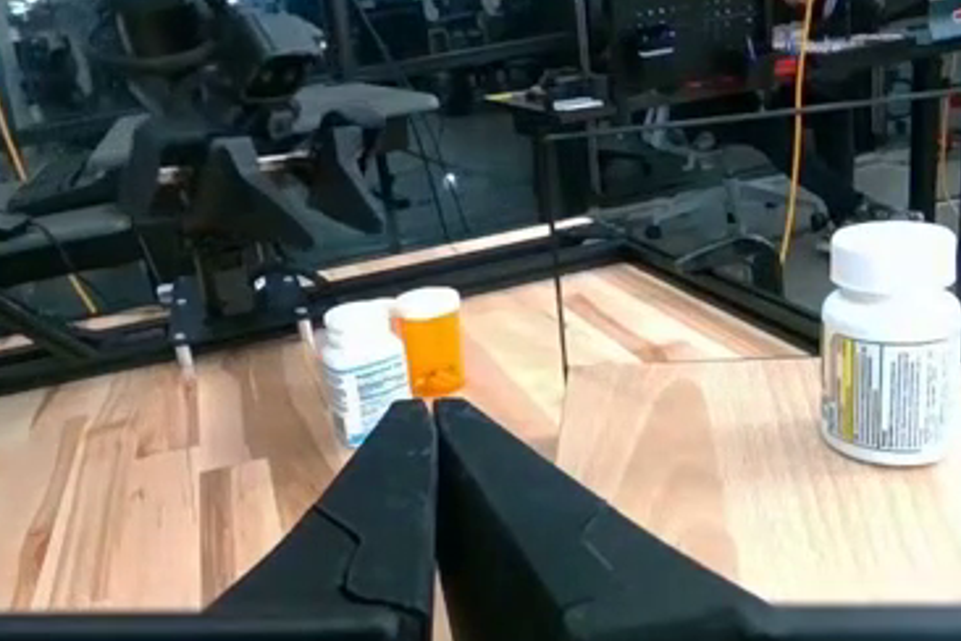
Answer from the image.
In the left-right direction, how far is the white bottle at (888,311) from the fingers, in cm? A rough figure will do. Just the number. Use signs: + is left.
-20
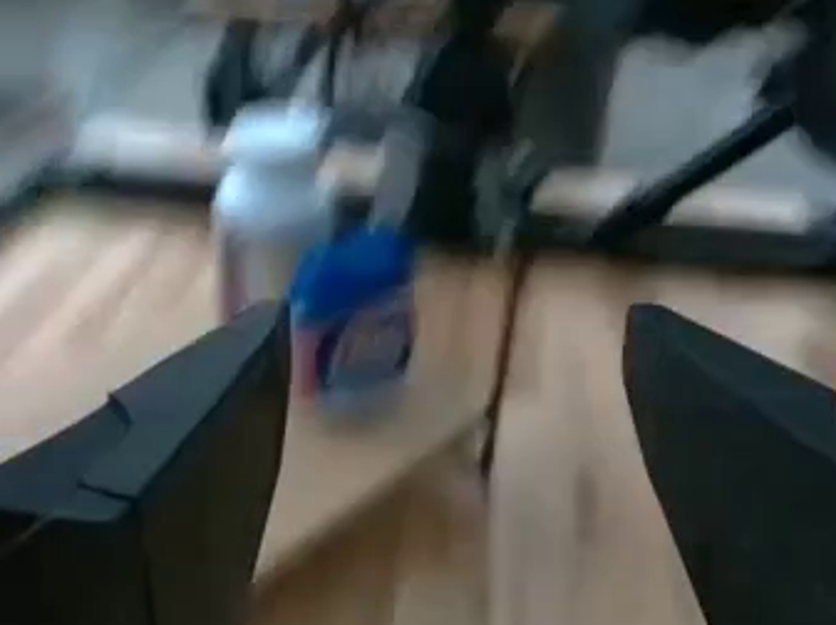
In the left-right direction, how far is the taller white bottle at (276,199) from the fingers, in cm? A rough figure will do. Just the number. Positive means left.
+7
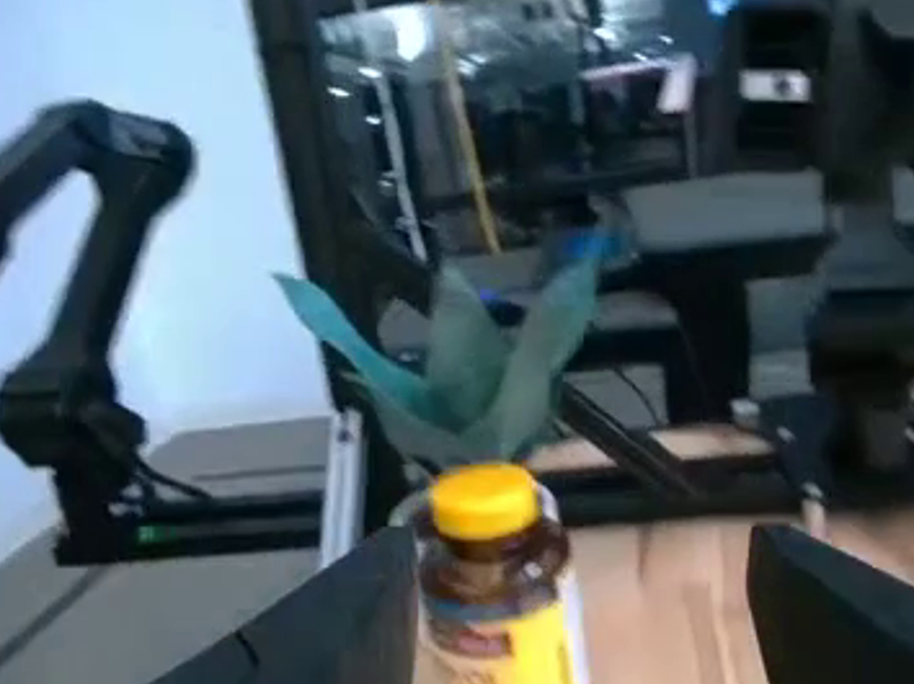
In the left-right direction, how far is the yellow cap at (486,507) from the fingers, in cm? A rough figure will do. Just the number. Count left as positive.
+2
